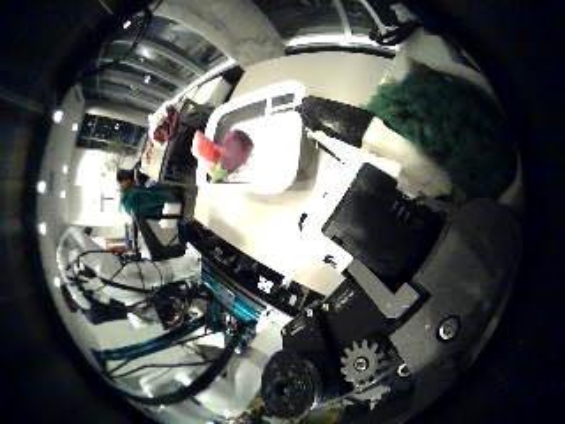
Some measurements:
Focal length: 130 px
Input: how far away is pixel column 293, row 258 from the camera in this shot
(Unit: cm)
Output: ~39.0 cm
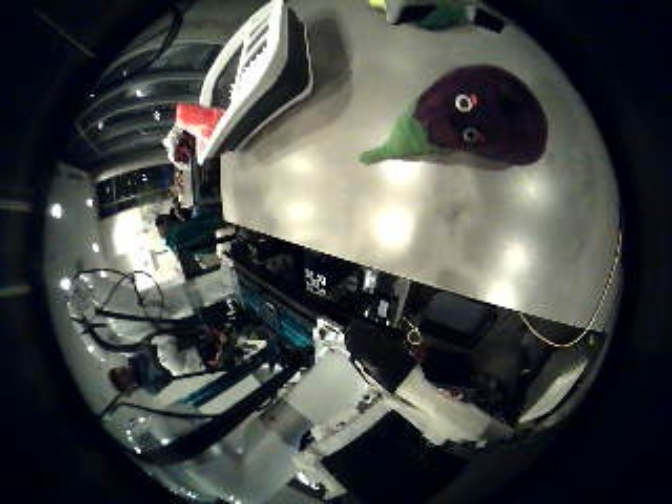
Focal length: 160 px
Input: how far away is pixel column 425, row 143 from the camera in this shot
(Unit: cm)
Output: ~12.0 cm
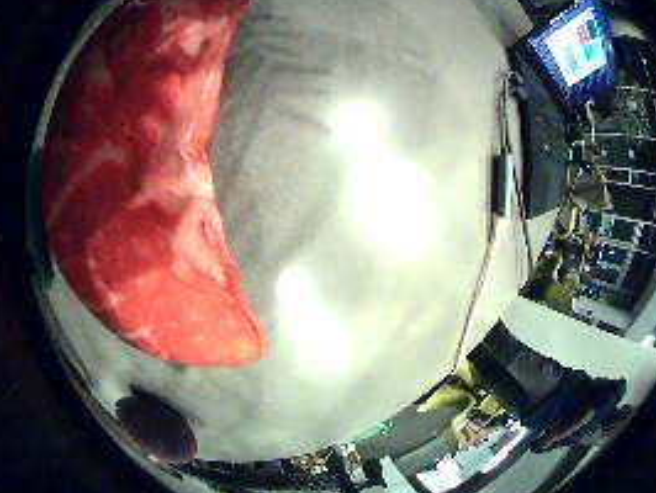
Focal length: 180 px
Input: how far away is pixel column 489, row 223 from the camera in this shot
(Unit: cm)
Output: ~14.1 cm
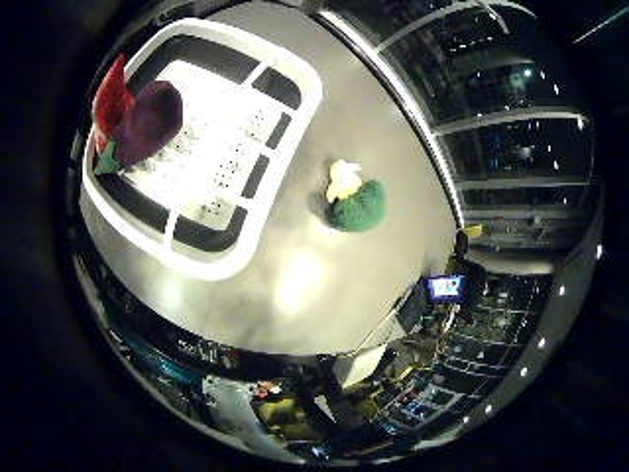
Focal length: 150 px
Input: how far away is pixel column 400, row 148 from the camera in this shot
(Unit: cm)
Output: ~52.6 cm
